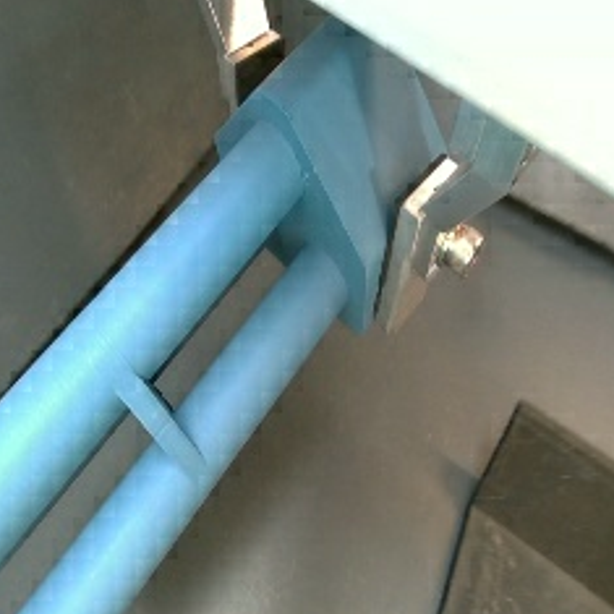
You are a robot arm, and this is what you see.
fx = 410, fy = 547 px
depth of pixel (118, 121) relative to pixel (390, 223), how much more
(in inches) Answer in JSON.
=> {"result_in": 3.9}
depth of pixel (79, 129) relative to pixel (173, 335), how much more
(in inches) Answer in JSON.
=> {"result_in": 4.2}
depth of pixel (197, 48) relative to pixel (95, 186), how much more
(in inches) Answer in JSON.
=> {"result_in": 1.6}
